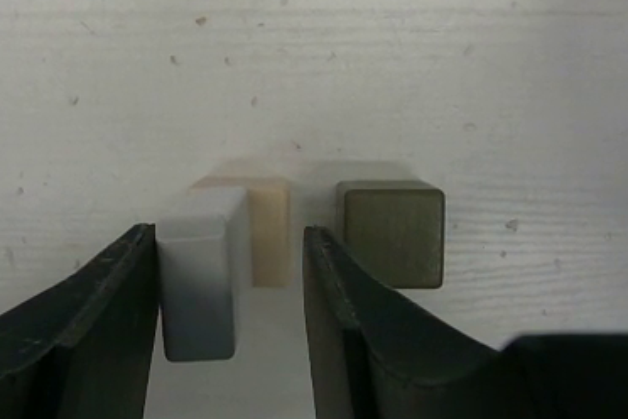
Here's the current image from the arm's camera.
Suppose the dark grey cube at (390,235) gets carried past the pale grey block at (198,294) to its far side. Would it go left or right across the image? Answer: left
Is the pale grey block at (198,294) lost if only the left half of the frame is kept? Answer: no
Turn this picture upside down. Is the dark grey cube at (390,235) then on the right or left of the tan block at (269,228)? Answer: left
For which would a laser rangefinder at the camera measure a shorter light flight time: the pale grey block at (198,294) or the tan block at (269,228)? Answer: the pale grey block
